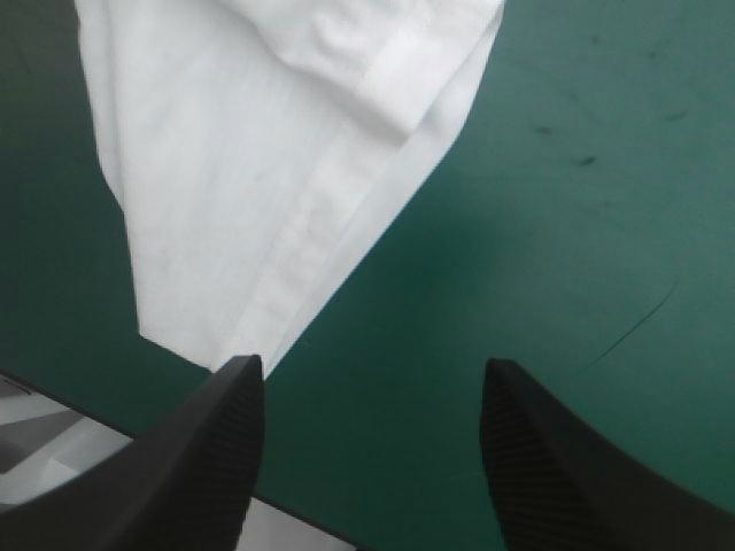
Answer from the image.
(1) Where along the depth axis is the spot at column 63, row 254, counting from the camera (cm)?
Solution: About 21.9 cm from the camera.
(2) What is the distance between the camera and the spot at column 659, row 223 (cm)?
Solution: Roughly 20.6 cm.
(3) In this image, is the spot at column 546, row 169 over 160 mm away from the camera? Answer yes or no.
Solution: yes
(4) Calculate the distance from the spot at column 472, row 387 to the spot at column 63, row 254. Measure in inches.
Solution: It comes to 6.5 in.
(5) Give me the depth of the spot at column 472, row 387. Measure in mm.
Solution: Roughly 222 mm from the viewpoint.
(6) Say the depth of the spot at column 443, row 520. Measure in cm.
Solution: Close to 23.5 cm.
